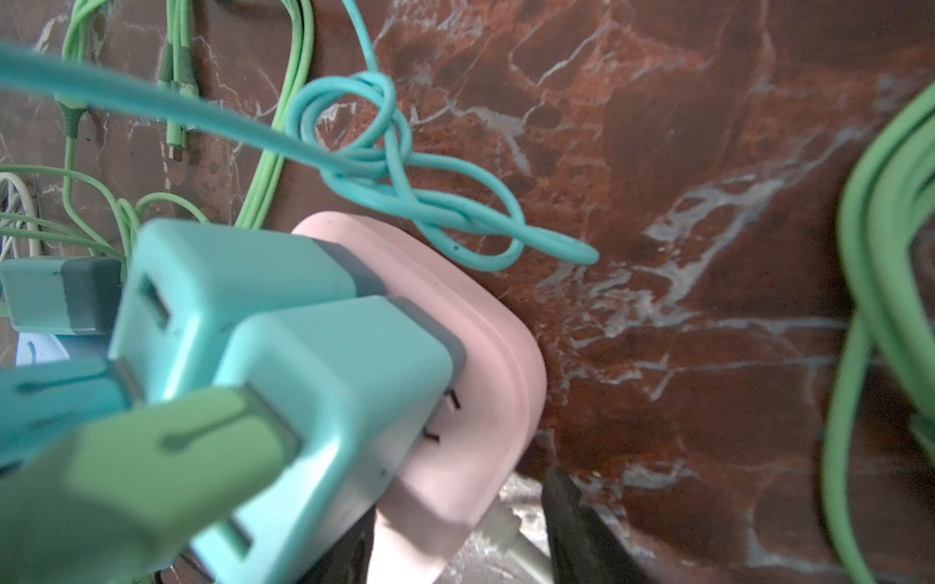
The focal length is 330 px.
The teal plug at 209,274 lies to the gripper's left.
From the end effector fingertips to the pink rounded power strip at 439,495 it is 8 millimeters.
